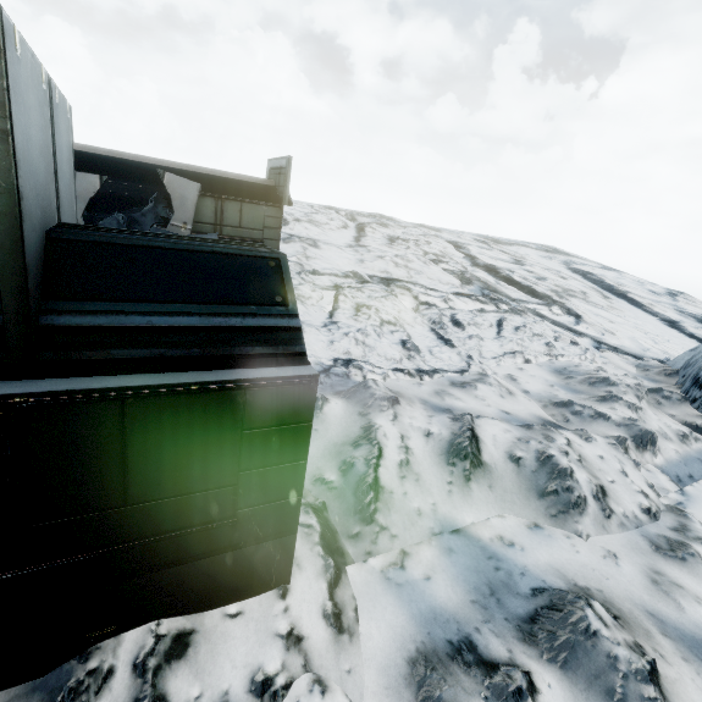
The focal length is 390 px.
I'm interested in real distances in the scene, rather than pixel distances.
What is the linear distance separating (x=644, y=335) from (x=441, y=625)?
69.7 ft

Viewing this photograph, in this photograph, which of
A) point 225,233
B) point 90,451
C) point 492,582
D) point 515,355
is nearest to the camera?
point 90,451

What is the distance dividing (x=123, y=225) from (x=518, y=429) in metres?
14.5

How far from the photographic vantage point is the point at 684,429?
36.2 ft

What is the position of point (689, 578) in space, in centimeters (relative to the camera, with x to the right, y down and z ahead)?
(506, 340, 604)

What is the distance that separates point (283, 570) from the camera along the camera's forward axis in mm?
4352

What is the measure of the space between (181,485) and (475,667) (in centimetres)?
356

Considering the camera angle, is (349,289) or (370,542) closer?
(370,542)

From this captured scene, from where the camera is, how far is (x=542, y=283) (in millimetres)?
24989

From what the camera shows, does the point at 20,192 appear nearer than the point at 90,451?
Yes

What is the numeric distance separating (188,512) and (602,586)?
5699mm

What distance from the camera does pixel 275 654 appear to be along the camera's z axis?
3.93m

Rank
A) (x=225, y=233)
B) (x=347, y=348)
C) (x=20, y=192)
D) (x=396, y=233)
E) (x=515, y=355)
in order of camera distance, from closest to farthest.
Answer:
(x=20, y=192), (x=347, y=348), (x=515, y=355), (x=225, y=233), (x=396, y=233)

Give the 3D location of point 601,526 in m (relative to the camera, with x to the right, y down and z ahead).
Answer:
(4.24, 2.97, 6.79)

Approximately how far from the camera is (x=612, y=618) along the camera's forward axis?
4701 millimetres

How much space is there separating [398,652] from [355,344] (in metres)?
7.74

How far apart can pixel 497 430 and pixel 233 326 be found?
6470 mm

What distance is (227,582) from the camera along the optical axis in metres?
4.02

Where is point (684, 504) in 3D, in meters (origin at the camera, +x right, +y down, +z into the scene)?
(6.51, 3.00, 7.84)

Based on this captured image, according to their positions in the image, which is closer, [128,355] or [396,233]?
[128,355]

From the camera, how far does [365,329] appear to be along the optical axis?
1231 cm

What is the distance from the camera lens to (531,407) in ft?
34.2

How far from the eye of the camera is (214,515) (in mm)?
3648
